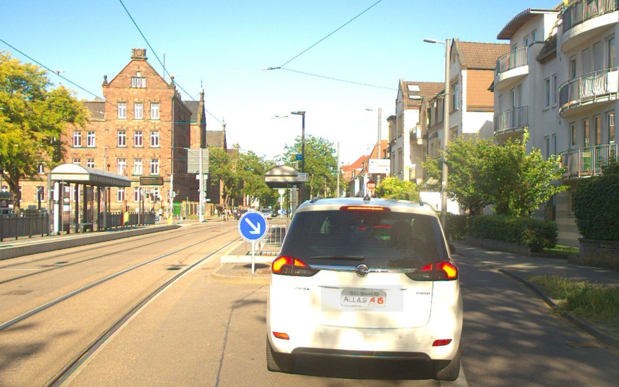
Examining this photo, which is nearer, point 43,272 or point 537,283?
point 537,283

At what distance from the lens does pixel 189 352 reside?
738cm

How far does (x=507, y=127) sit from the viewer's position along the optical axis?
3835cm

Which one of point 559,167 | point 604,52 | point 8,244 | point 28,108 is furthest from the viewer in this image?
point 28,108

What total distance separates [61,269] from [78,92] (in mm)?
42770

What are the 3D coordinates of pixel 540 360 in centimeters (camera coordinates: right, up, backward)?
(249, -171, -728)

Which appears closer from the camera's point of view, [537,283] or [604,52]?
[537,283]

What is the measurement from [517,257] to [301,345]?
18213 mm

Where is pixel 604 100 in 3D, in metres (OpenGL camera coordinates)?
(11.29, 3.41, -25.94)

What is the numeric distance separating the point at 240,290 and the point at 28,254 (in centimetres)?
1207

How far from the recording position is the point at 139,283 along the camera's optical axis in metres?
14.2

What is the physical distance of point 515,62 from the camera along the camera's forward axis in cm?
4006

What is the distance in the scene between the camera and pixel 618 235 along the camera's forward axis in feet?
55.4

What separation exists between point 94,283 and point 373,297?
9968mm

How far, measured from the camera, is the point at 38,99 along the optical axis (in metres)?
58.3

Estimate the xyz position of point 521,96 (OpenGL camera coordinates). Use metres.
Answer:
(11.27, 4.93, -36.22)

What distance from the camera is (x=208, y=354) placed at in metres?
7.36

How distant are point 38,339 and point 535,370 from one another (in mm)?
5641

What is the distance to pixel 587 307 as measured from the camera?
1029 centimetres

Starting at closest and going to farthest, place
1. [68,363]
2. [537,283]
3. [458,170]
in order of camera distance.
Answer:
[68,363], [537,283], [458,170]

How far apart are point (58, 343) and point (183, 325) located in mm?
1688

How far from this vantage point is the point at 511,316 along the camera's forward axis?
414 inches

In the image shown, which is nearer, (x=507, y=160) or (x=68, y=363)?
(x=68, y=363)
